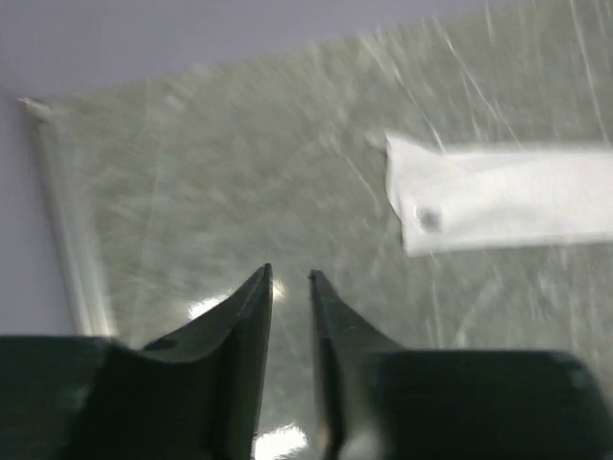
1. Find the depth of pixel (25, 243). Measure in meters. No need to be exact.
0.39 meters from the camera.
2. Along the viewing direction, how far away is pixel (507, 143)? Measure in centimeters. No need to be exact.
I'd estimate 55 centimeters.
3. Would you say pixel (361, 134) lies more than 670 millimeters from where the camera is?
no
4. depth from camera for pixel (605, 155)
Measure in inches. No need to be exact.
I'd estimate 22 inches.
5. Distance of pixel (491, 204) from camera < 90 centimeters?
yes
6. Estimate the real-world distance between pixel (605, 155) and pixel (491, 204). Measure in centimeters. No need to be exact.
I get 21 centimeters.
